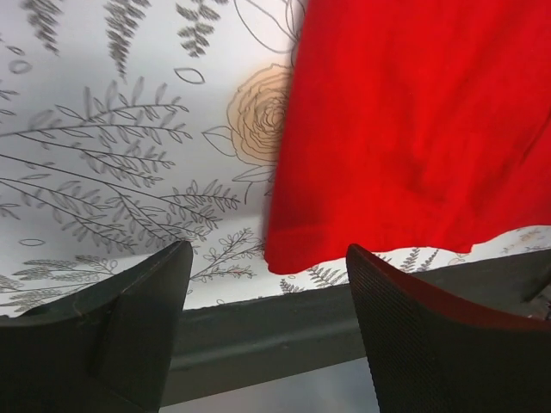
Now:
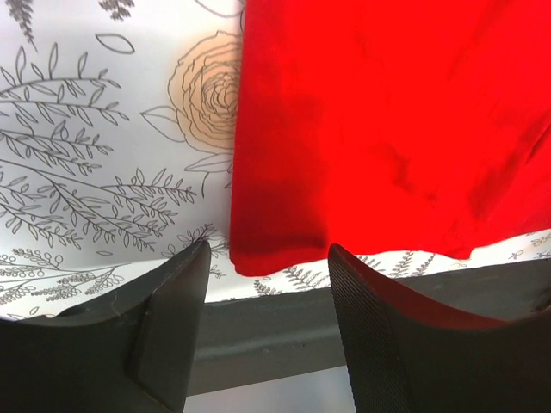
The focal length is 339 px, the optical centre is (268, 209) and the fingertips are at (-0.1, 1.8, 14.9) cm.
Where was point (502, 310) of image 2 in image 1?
[496, 300]
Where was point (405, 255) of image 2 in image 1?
[412, 251]
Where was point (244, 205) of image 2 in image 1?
[280, 210]
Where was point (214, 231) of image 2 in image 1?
[251, 235]
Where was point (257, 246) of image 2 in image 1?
[288, 247]
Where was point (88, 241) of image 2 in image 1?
[141, 246]
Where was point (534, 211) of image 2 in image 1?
[523, 209]
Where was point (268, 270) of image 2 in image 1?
[296, 269]
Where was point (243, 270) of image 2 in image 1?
[275, 269]
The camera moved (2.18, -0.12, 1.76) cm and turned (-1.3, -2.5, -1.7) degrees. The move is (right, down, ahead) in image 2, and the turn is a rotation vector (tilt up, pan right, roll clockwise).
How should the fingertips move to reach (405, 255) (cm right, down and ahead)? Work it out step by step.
Match in image 1: (412, 251)
Lens distortion: small
Without the rotation = (412, 251) rotated by (1.3, 2.5, 1.7) degrees = (428, 249)
Shift in x = 428 − 405 = 23 px
Pixels from centre = 428 − 268 = 160 px
Depth = (focal length × move right − pixels from centre × move ahead) / shift = (339 × 2.18 − 160 × 1.76) / 23 = (739.02 − 281.6) / 23 = 457.42 / 23 = 19.9 cm
Right of the camera = (x − centre x) × depth / focal length = (405 − 268) × 19.9 / 339 = 8.0 cm
Down from the camera = (y − centre y) × depth / focal length = (255 − 209) × 19.9 / 339 = 2.7 cm
Offset = (right, down, depth) − fingertips = (8.0, 2.7, 19.9) − (-0.1, 1.8, 14.9) = (8.1, 0.9, 5.0) cm
Between the fingers? no
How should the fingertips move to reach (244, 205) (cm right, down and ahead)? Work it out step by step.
Match in image 1: (280, 210)
Lens distortion: small
Without the rotation = (280, 210) rotated by (1.3, 2.5, 1.7) degrees = (295, 203)
Shift in x = 295 − 244 = 51 px
Pixels from centre = 295 − 268 = 27 px
Depth = (focal length × move right − pixels from centre × move ahead) / shift = (339 × 2.18 − 27 × 1.76) / 51 = (739.02 − 47.52) / 51 = 691.5 / 51 = 13.6 cm
Right of the camera = (x − centre x) × depth / focal length = (244 − 268) × 13.6 / 339 = -1.0 cm
Down from the camera = (y − centre y) × depth / focal length = (205 − 209) × 13.6 / 339 = -0.2 cm
Offset = (right, down, depth) − fingertips = (-1.0, -0.2, 13.6) − (-0.1, 1.8, 14.9) = (-0.9, -2.0, -1.3) cm
Between the fingers? no
